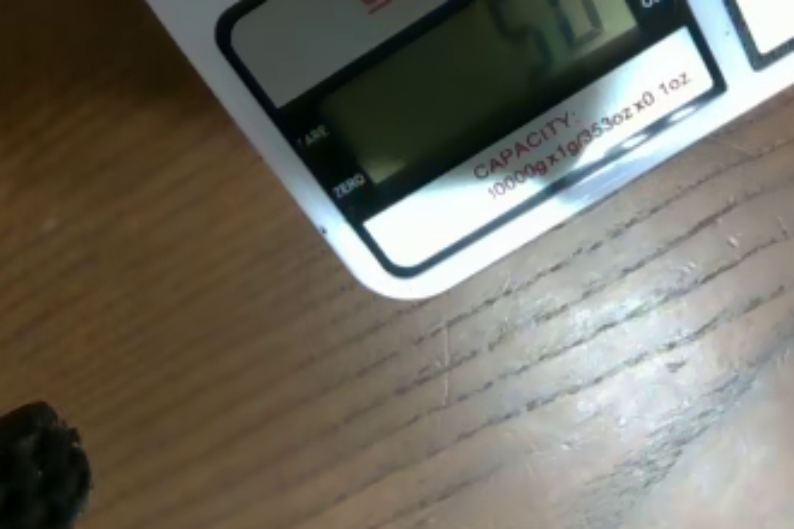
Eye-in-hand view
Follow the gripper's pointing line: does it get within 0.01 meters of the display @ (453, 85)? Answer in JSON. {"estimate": false}
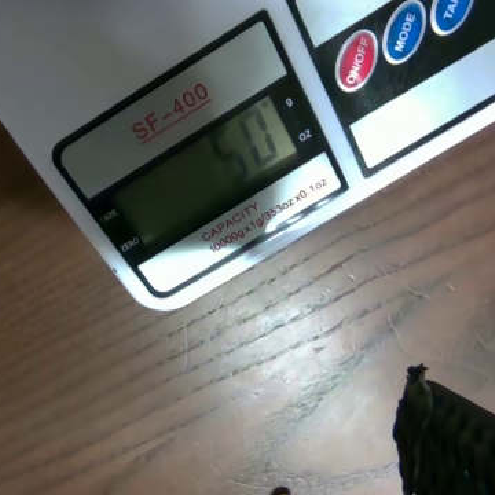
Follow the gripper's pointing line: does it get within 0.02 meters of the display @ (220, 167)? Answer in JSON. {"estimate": false}
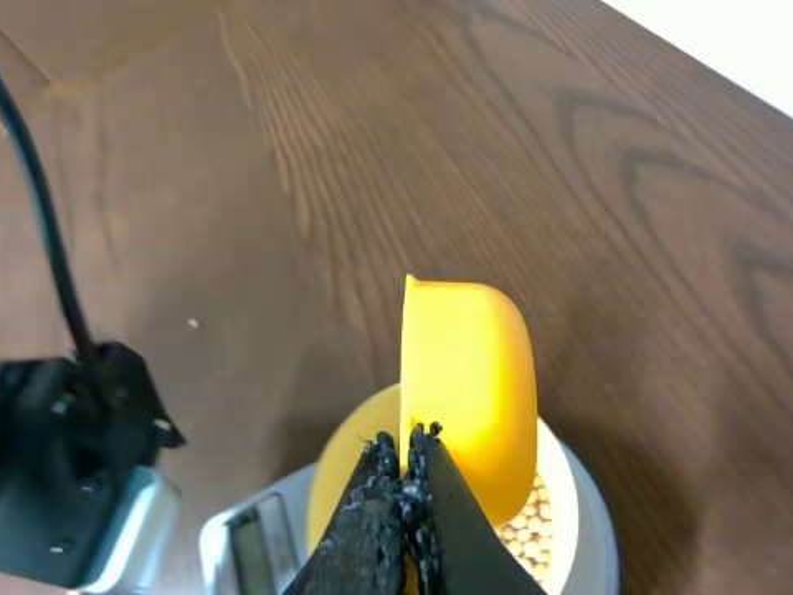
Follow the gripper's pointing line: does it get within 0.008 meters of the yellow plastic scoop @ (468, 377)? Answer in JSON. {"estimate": false}
